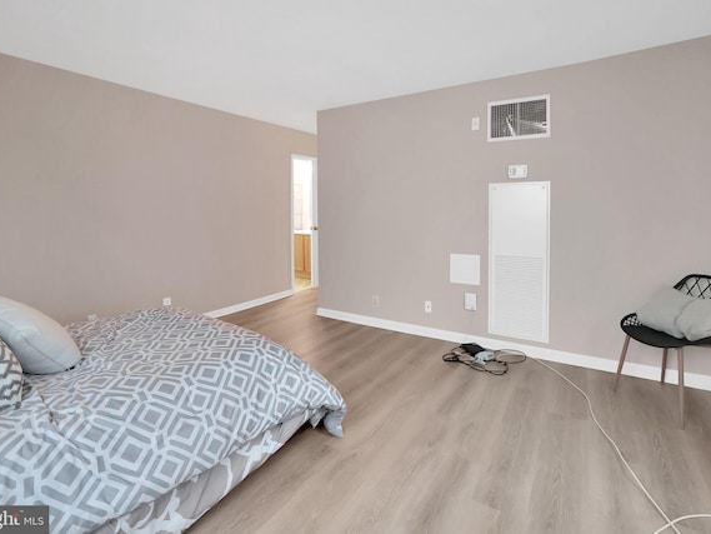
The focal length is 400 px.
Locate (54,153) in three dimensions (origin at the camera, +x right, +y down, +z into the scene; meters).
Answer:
(-2.39, -0.91, 3.22)

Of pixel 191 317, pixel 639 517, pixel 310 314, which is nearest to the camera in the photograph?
pixel 639 517

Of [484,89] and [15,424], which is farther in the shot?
[484,89]

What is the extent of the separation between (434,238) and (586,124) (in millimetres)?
1502

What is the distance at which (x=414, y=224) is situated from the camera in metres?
3.88

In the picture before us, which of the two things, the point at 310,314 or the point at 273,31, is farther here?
the point at 310,314

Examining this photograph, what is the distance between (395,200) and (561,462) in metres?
2.67

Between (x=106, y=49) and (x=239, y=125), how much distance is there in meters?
1.89

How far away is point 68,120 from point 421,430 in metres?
3.59

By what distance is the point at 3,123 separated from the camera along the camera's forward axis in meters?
2.94

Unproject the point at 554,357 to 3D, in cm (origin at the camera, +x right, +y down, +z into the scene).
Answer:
(162, 73, 322)

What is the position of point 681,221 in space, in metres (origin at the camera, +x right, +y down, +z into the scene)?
(2.22, -0.31, 2.67)

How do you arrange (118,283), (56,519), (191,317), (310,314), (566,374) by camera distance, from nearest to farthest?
(56,519), (191,317), (566,374), (118,283), (310,314)

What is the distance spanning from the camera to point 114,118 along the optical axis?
3574mm

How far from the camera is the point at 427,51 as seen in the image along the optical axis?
2819 millimetres

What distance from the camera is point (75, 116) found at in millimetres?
3327

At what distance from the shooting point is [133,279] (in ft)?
12.5

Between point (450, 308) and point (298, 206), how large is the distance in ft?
16.0

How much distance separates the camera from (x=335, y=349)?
11.7 ft

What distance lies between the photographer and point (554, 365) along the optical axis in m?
3.12

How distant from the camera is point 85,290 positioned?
347 centimetres

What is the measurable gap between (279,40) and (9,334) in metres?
2.23
